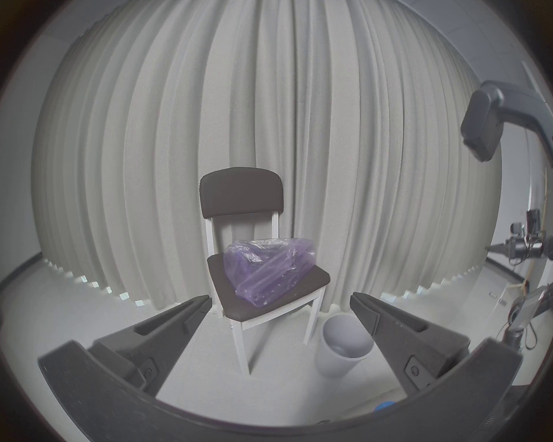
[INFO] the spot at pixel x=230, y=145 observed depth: 0.617 m
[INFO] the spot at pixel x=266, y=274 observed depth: 0.402 m
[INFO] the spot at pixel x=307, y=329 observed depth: 0.601 m
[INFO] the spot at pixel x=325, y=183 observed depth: 0.676 m
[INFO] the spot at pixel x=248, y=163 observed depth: 0.687 m
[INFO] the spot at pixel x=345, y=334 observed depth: 0.572 m
